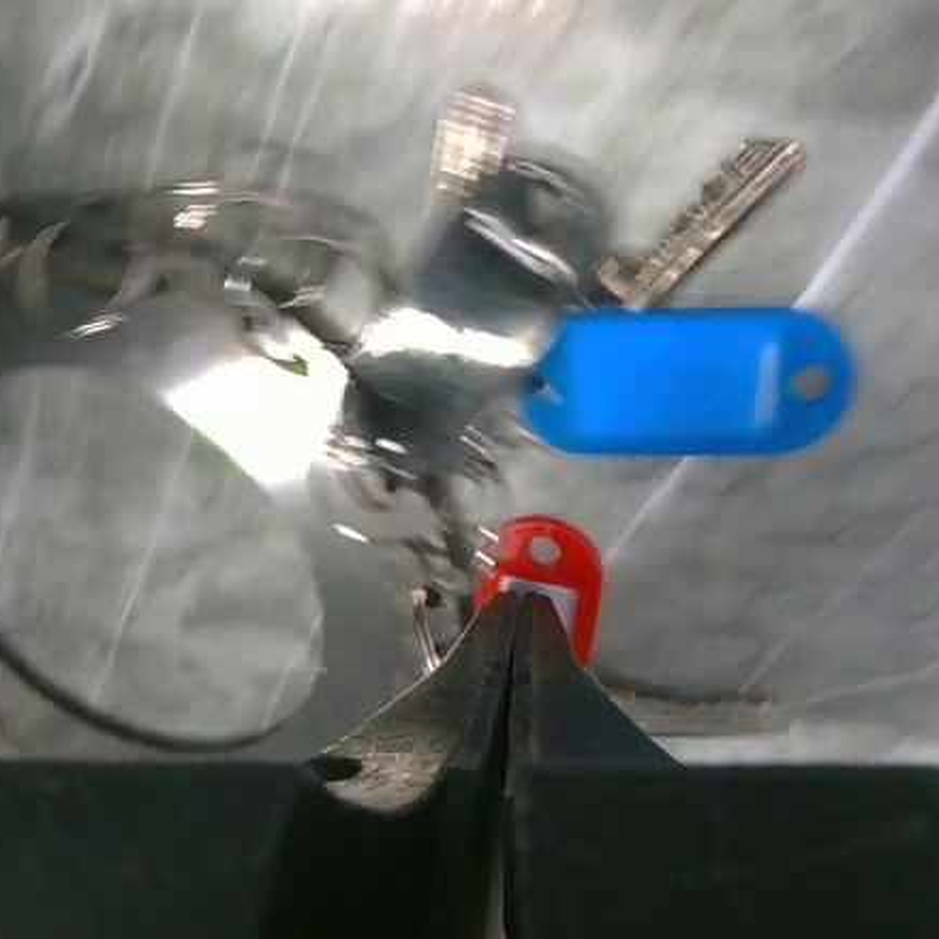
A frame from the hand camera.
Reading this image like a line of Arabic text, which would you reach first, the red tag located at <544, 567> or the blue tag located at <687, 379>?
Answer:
the blue tag
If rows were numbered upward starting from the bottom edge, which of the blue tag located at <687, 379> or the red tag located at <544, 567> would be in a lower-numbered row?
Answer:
the red tag
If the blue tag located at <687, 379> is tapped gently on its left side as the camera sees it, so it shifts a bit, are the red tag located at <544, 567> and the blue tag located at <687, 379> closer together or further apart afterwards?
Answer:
further apart
